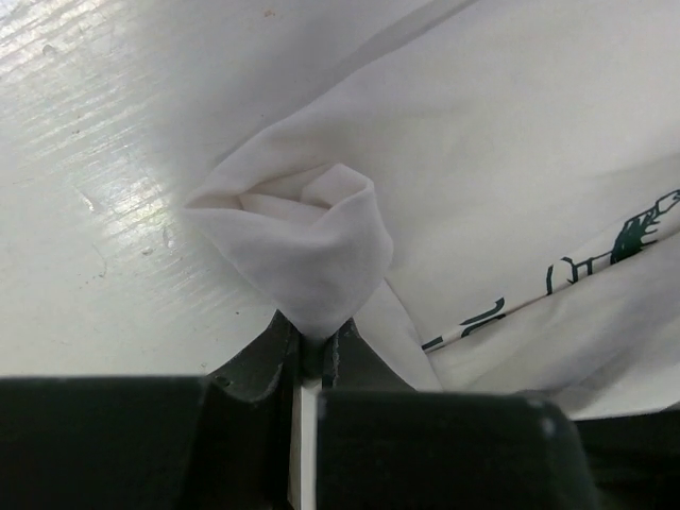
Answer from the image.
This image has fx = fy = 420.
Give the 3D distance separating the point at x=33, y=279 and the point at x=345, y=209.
9.6 cm
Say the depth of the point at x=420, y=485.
2.9 cm
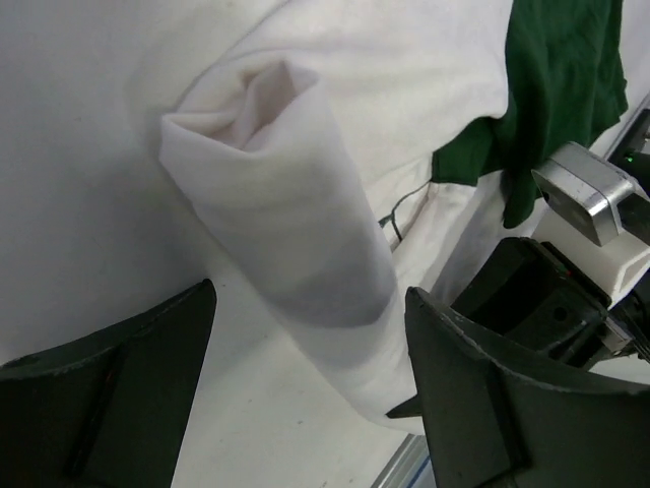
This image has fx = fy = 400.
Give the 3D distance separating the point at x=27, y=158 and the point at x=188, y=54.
5.2 cm
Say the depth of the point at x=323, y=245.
13.9 cm
